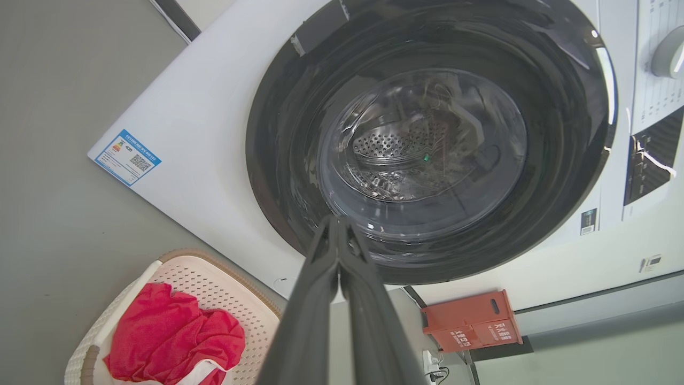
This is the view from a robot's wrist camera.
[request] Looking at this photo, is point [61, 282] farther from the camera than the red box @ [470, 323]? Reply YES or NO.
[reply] NO
